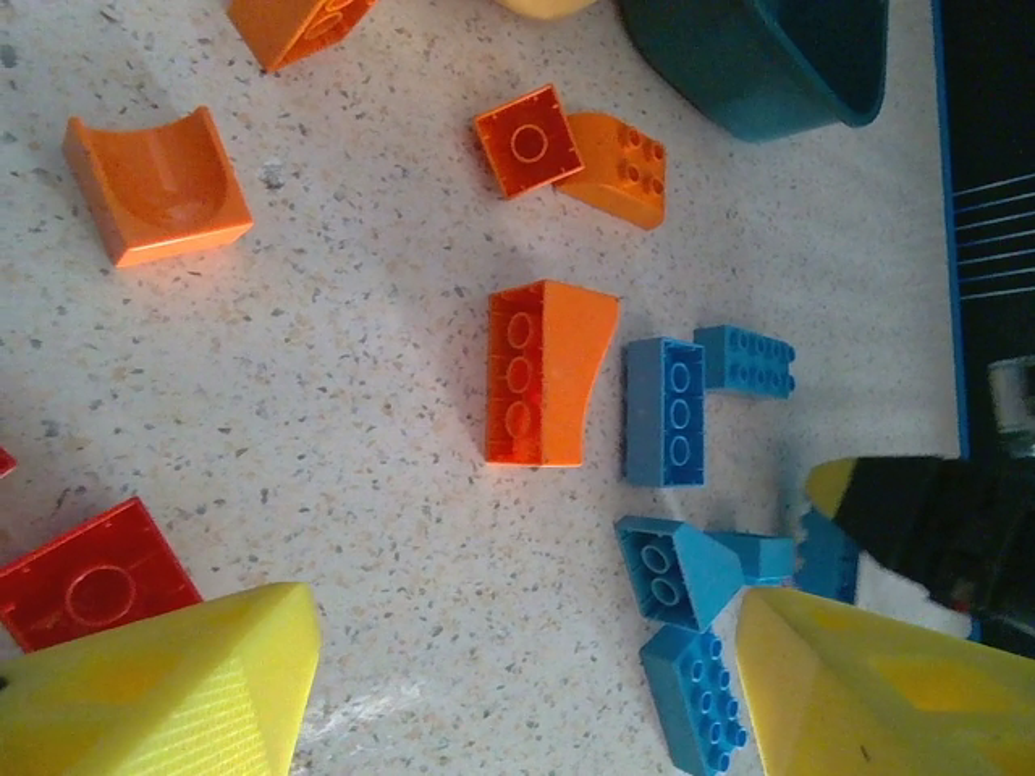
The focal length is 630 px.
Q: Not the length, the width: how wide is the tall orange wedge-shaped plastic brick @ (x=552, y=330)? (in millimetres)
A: The tall orange wedge-shaped plastic brick @ (x=552, y=330): about 40 millimetres.
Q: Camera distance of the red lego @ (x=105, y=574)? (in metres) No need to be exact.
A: Roughly 0.14 metres from the viewpoint.
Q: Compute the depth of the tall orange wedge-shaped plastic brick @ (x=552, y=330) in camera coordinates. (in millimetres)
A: Somewhere near 214 millimetres.
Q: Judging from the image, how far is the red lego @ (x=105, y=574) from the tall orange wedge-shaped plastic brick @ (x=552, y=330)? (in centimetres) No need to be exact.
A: approx 14 centimetres
